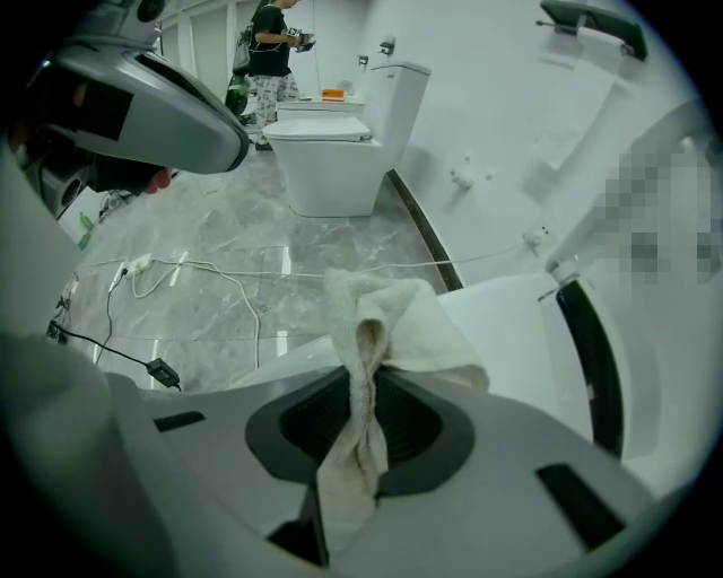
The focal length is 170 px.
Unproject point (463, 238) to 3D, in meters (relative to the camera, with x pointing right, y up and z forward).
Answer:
(0.406, 0.193, 0.619)

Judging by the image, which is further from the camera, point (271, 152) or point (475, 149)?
point (271, 152)

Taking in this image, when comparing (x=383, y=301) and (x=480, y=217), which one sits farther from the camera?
(x=480, y=217)

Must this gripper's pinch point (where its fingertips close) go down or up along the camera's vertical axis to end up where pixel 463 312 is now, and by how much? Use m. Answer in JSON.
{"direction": "up", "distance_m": 0.029}

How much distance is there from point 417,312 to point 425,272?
713 mm

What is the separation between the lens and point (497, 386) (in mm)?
123

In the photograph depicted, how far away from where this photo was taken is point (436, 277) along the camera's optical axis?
2.514 ft

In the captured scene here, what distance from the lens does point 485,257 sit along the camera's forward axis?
1.731 feet

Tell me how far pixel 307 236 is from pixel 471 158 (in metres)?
0.771

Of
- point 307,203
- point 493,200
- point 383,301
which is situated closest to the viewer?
point 383,301

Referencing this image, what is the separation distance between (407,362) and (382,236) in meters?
0.805

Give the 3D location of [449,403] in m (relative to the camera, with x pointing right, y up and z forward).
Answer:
(0.036, -0.049, 0.059)

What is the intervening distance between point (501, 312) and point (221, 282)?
81.4cm

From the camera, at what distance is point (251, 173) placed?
38.36 inches

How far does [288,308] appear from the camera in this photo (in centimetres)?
56.8

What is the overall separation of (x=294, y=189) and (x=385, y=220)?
0.503 m

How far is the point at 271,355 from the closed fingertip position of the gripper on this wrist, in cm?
49.7

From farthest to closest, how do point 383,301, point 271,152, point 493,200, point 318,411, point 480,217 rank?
point 271,152 → point 480,217 → point 493,200 → point 383,301 → point 318,411

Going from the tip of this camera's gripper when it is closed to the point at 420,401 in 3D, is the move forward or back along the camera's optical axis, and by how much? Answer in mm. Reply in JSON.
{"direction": "back", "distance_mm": 44}

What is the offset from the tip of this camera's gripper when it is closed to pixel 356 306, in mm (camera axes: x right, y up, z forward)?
(2, 40, 3)

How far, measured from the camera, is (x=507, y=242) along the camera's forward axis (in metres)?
0.434

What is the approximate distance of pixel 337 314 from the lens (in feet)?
0.355

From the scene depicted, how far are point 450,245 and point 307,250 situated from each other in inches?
24.85

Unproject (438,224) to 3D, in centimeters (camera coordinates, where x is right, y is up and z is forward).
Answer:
(36.5, 30.2, 75.8)

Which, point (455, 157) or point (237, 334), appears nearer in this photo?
point (237, 334)

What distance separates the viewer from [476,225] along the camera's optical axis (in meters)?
0.549

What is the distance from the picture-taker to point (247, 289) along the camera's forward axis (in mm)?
571
